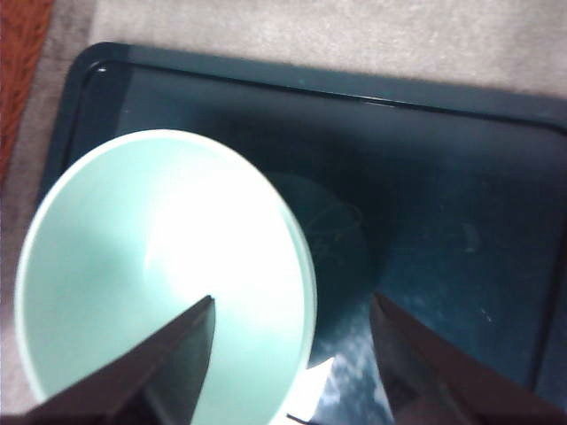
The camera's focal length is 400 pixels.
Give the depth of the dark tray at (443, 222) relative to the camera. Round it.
The depth is 16 cm.
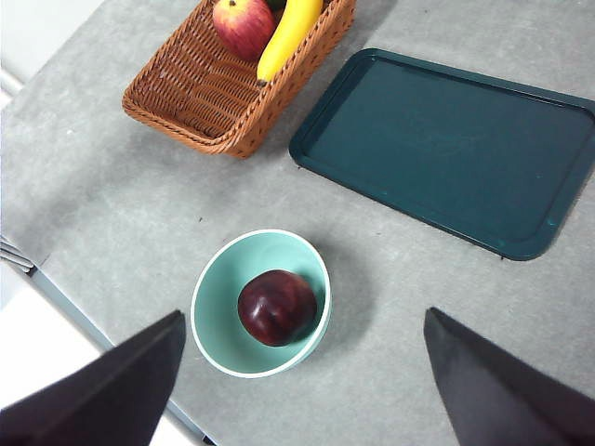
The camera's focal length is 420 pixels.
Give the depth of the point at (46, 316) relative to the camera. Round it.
The depth is 47 cm.
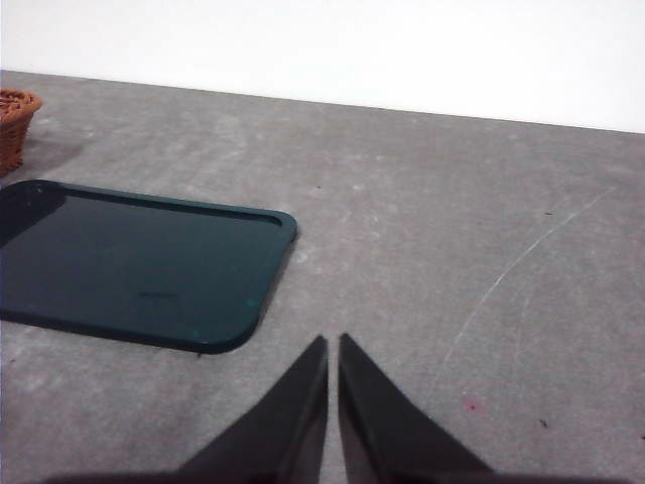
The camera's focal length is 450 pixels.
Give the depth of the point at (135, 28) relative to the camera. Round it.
The depth is 69 cm.
